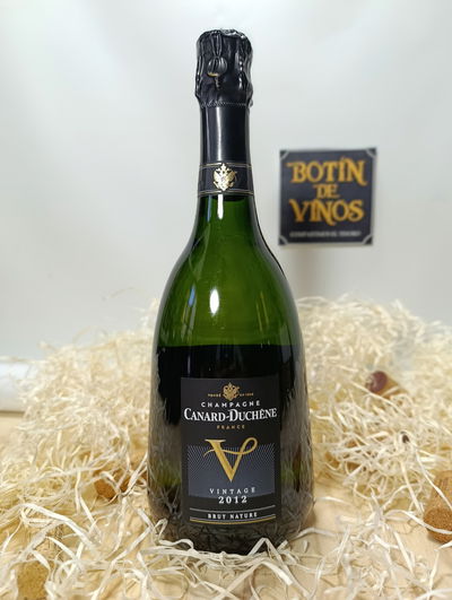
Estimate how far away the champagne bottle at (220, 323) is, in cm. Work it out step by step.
Endpoints: (234, 29), (234, 554)
Real span ≈ 32.6 cm
Apparent span = 554 − 29 = 525 px
Focal length ≈ 400 px
Distance from the camera = focal length × real span ÷ apparent span = 400 × 32.6 ÷ 525 = 24.8 cm
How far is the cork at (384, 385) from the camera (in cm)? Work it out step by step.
Endpoints: (371, 373), (396, 395)
Real span ≈ 3.4 cm
Apparent span = √((396 − 371)² + (395 − 373)²) = 33 px
Distance from the camera = focal length × real span ÷ apparent span = 400 × 3.4 ÷ 33 = 41.2 cm
